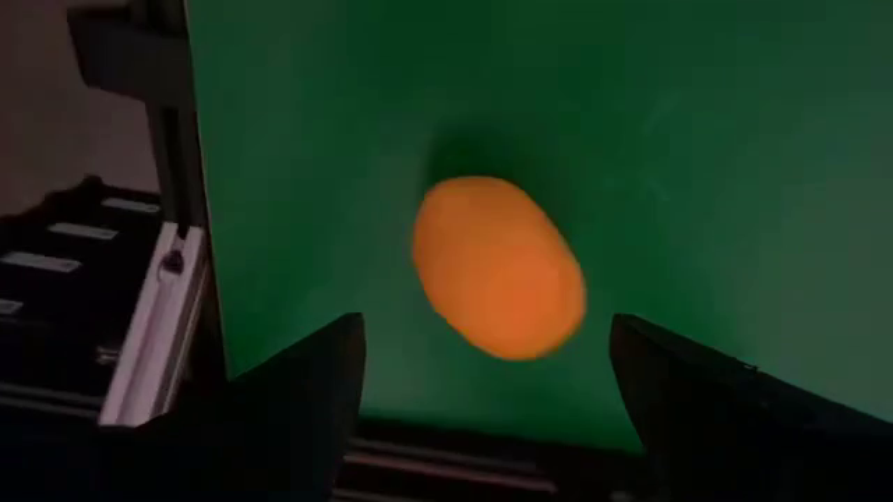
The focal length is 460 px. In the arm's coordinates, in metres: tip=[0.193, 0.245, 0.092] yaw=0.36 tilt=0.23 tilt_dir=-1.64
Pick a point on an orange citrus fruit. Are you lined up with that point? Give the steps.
Orange citrus fruit: pixel (497, 265)
Going straight down, the gripper lands at: (495, 240)
Error right in the image ≈ 0.001 m
Error up in the image ≈ -0.008 m
Image right, in the arm's axes = (cos(yaw), sin(yaw)) = (cos(0.36), sin(0.36)) = (0.936, 0.352)
Image up, in the arm's axes = (-sin(yaw), cos(yaw)) = (-0.352, 0.936)
Move = error right × image right + error up × image up = 0.001 × (0.936, 0.352) + (-0.008) × (-0.352, 0.936) = (0.004, -0.007) m
Goal = tip + move = (0.193, 0.245) + (0.004, -0.007) = (0.197, 0.238) m
Distance to move = √(0.004² + (-0.007)²) = 0.008 m
Lined up (within 0.02 m)? 0.008 < 0.02, so yes
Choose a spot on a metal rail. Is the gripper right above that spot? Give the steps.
Metal rail: pixel (147, 342)
Going straight down, the gripper lands at: (495, 240)
Error right in the image ≈ -0.159 m
Error up in the image ≈ -0.075 m
Image right, in the arm's axes = (cos(yaw), sin(yaw)) = (cos(0.36), sin(0.36)) = (0.936, 0.352)
Image up, in the arm's axes = (-sin(yaw), cos(yaw)) = (-0.352, 0.936)
Move = error right × image right + error up × image up = -0.159 × (0.936, 0.352) + (-0.075) × (-0.352, 0.936) = (-0.122, -0.126) m
Goal = tip + move = (0.193, 0.245) + (-0.122, -0.126) = (0.071, 0.119) m
Distance to move = √((-0.122)² + (-0.126)²) = 0.175 m
Lined up (within 0.02 m)? 0.175 ≥ 0.02, so no
